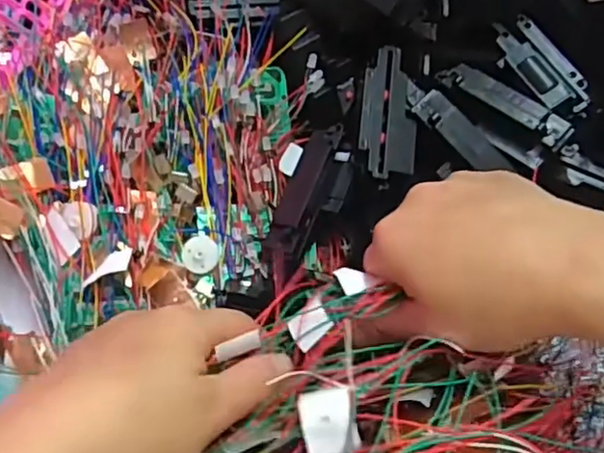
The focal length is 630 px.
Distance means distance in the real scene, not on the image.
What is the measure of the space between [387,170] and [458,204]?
0.412 feet

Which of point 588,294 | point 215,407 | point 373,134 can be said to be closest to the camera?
point 588,294

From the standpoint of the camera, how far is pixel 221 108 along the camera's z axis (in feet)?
1.379

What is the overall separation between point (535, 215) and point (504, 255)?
2.2 centimetres

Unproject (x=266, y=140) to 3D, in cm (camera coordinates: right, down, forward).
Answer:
(-2.2, -5.8, 42.6)

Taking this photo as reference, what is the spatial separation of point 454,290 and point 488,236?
0.026 meters

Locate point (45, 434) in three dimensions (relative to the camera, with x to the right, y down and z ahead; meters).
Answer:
(-0.081, 0.067, 0.210)

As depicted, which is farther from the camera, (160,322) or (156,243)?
(156,243)

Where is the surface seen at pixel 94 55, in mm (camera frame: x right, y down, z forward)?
(-133, -112, 424)

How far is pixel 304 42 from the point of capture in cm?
41.6

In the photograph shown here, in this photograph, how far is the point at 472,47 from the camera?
0.448 metres

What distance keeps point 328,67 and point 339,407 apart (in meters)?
0.249

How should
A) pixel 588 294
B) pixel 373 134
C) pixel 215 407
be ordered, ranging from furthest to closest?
pixel 373 134
pixel 215 407
pixel 588 294

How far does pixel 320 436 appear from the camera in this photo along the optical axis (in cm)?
24.6

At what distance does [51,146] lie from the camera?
0.411m

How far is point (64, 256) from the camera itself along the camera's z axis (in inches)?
15.71

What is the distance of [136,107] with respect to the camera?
413 mm

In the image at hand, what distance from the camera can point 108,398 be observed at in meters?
0.226

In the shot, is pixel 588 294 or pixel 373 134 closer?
pixel 588 294

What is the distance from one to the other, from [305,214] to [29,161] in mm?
177

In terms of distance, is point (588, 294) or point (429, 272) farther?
point (429, 272)

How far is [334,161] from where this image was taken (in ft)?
1.387

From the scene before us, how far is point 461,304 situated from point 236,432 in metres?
0.109
